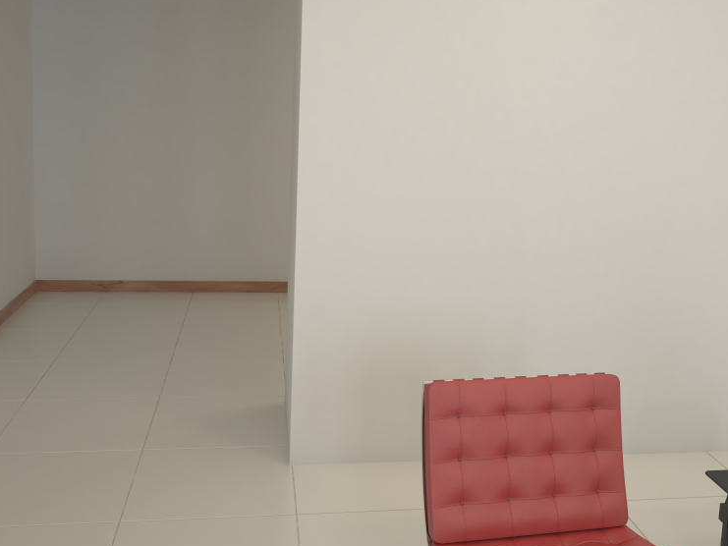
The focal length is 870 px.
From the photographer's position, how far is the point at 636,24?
391 cm

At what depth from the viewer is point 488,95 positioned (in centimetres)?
390

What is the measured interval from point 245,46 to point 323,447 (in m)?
3.99

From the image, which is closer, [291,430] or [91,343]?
[291,430]

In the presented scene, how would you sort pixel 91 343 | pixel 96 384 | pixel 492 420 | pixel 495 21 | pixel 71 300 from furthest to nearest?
pixel 71 300
pixel 91 343
pixel 96 384
pixel 495 21
pixel 492 420

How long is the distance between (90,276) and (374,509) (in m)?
4.32

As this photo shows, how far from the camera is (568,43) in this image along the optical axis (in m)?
3.89

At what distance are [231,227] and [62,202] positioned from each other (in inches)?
52.9

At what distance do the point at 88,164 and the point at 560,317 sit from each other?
4.44 metres

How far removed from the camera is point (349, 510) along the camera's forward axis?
3.75 meters

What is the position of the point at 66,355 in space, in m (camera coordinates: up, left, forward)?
(-0.52, 1.87, 5.66)

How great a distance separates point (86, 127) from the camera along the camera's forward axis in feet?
23.1

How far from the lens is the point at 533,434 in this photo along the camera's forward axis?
292 centimetres

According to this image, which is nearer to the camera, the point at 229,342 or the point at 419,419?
the point at 419,419

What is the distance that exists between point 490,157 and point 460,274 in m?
0.56

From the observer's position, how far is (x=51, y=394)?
499 centimetres

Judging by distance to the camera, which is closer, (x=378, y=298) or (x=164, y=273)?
(x=378, y=298)

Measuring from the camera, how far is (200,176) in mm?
7224

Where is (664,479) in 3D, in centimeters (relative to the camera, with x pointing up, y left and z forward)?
(-97, -142, 409)

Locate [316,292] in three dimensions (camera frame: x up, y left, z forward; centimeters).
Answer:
(-9, 21, 400)

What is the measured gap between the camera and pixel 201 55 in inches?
276

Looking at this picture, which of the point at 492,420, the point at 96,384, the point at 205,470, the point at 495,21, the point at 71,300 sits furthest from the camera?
the point at 71,300

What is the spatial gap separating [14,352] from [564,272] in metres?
3.58
